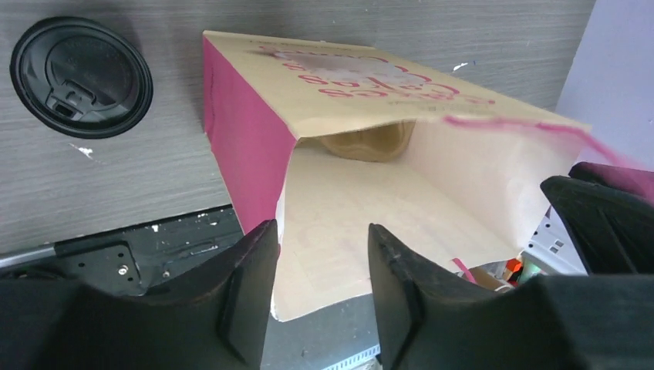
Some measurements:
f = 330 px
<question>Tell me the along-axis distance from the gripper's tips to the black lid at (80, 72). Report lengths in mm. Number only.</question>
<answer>160</answer>
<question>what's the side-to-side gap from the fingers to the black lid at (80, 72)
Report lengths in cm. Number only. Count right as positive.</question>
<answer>-19.7</answer>
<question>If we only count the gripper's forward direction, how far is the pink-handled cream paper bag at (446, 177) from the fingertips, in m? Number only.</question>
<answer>0.135</answer>
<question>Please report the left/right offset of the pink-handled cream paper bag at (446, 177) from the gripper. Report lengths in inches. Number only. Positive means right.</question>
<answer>4.7</answer>
